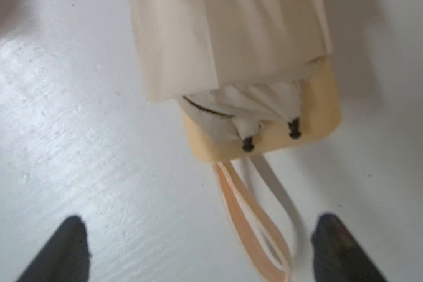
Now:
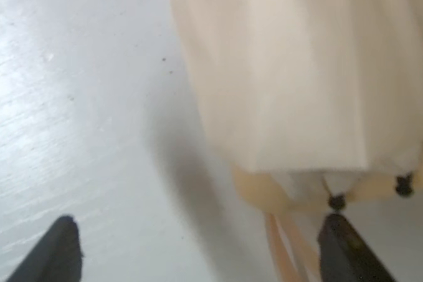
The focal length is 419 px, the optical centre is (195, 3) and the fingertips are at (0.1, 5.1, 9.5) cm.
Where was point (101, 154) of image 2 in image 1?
[148, 132]
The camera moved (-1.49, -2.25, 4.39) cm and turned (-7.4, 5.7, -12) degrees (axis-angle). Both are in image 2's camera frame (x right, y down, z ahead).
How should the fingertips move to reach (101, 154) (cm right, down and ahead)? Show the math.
Same point in image 1: (148, 132)
Lens distortion: small
Corrected for the turn = (148, 132) rotated by (7.4, -5.7, 12) degrees = (87, 60)
Shift in y = 60 − 154 = -94 px
Pixels from centre = 60 − 3 = 57 px
Depth = (focal length × move down − pixels from centre × move ahead) / shift = (419 × (-2.25) − 57 × 4.39) / (-94) = (-942.75 − 250.23) / (-94) = -1192.98 / (-94) = 12.7 cm
Right of the camera ≈ -2.8 cm
Down from the camera ≈ 4.3 cm
From the fingertips = (right, down, depth) − fingertips = (-2.8, 4.3, 12.7) − (0.1, 5.1, 9.5) = (-2.9, -0.8, 3.2) cm
Between the fingers? no
